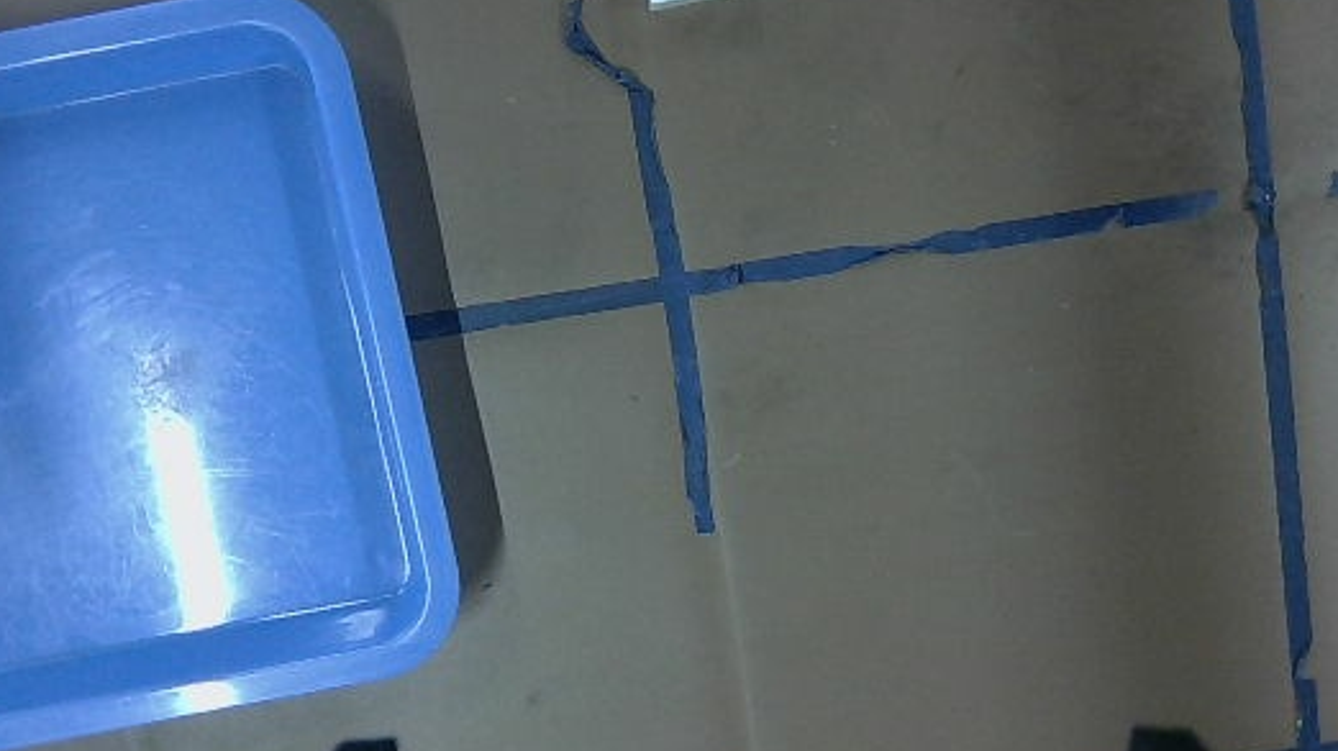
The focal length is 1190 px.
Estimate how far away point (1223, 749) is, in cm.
49.8
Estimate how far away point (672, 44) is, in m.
0.461
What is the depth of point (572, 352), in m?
0.474
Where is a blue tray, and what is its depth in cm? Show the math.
Position in the image: (142, 495)
Edges: (28, 28), (158, 718)
Span in the image = sqrt((158 - 28)^2 + (718 - 28)^2) = 702 px
Real span: about 26.1 cm
Depth = focal length * real span / span in the image = 1190 * 26.1 / 702 = 44.2 cm
